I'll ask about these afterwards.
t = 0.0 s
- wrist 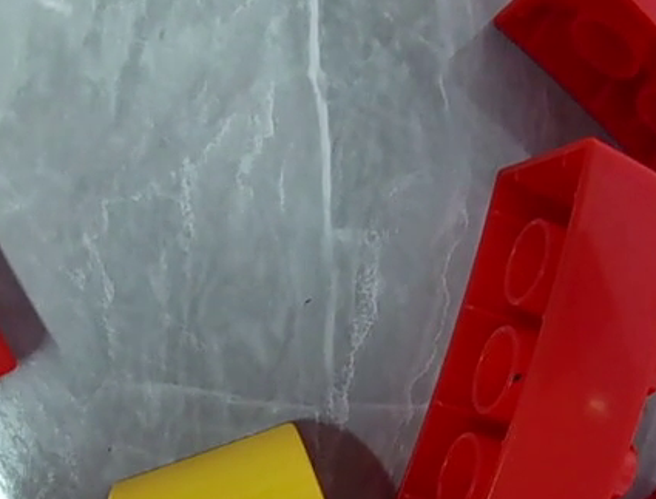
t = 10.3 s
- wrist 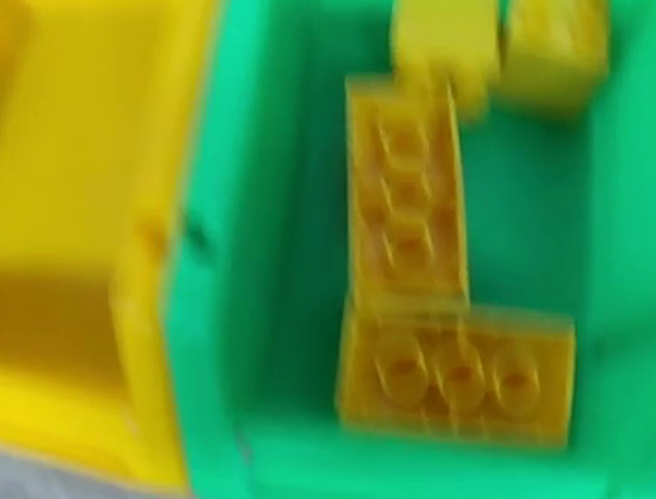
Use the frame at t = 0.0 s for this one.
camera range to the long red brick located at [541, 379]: 3 inches
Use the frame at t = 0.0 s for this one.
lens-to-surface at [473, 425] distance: 4 inches
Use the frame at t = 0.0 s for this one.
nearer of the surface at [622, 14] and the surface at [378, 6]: the surface at [622, 14]
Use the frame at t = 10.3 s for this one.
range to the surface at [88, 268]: 8 inches
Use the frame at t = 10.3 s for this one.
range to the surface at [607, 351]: 7 inches
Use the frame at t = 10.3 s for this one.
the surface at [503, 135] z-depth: 8 inches
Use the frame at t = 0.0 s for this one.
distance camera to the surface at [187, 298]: 4 inches
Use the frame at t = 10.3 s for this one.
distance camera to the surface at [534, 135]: 8 inches
